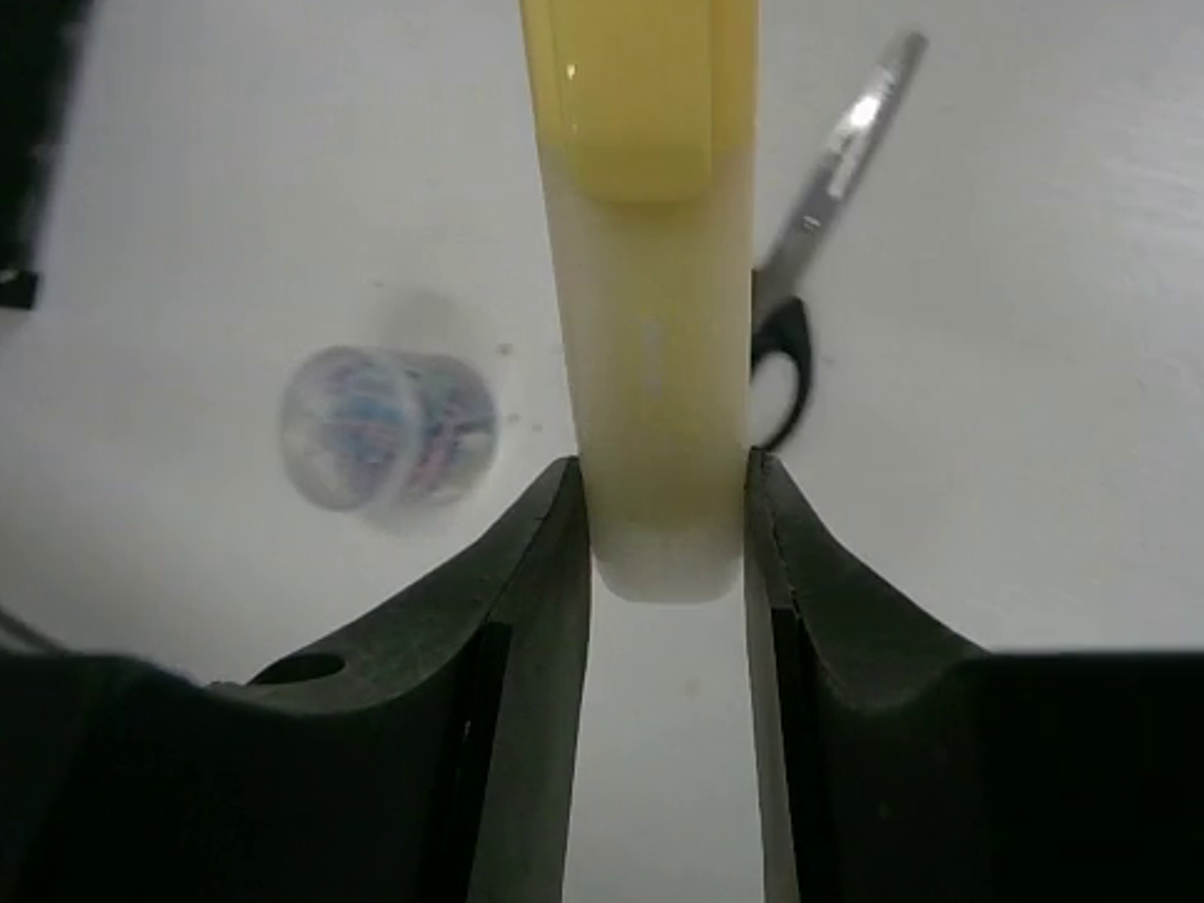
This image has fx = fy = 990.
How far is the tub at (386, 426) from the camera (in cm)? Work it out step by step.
Actual size ≈ 8.0 cm
Edges: (278, 427), (499, 440)
Size in pixels = √((499 - 278)² + (440 - 427)²) = 221 px
Distance from the camera = focal length · actual size / size in pixels = 990 · 8.0 / 221 = 35.8 cm
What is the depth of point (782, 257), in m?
0.335
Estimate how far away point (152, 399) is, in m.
0.455
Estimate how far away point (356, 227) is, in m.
0.413
